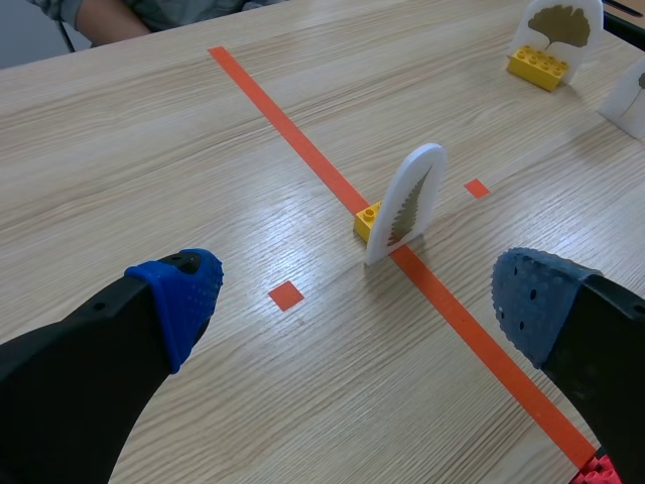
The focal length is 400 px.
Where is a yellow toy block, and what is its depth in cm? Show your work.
Position in the image: (531, 65)
Endpoints: (512, 54), (560, 78)
Size in pixels = √((560 - 512)² + (78 - 54)²) = 54 px
Physical size ≈ 6.5 cm
Depth = focal length · physical size / size in pixels = 400 · 6.5 / 54 = 48.1 cm
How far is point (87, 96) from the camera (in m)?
0.408
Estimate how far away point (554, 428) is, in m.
0.266
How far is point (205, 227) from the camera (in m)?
0.331
